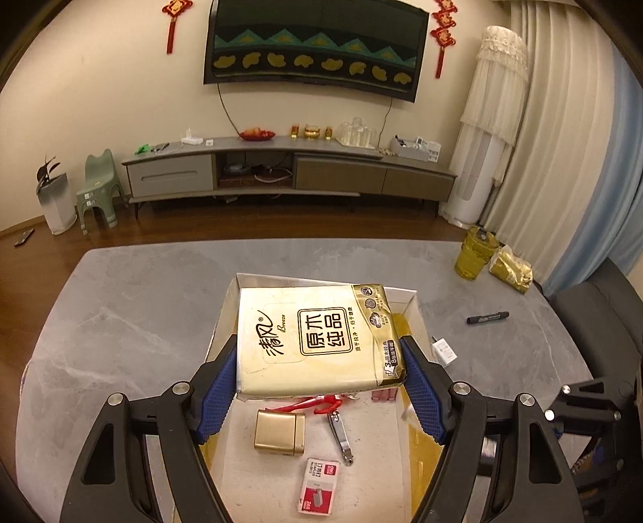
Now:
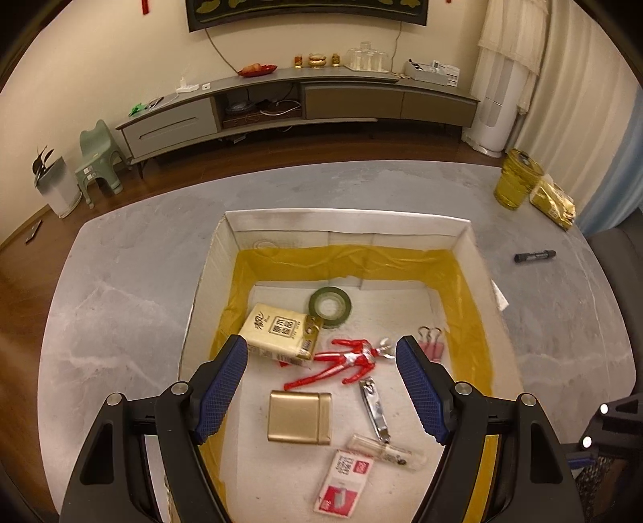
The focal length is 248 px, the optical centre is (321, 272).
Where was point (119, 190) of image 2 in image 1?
[114, 225]
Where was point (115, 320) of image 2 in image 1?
[118, 344]
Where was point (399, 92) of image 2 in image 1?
[382, 169]
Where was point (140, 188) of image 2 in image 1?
[134, 227]
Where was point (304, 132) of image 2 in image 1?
[291, 201]
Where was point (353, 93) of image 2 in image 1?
[340, 168]
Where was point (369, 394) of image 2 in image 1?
[335, 422]
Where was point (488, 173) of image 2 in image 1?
[450, 248]
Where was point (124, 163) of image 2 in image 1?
[122, 198]
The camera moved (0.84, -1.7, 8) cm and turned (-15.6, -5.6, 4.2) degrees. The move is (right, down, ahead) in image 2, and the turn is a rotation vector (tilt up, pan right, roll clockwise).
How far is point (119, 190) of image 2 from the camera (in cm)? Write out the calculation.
In image 1: (114, 225)
Lens distortion: too large to triangulate
Estimated depth ≈ 121.1 cm
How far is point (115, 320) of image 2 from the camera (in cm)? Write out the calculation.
In image 1: (118, 344)
Lens distortion: too large to triangulate
Estimated depth ≈ 26.7 cm
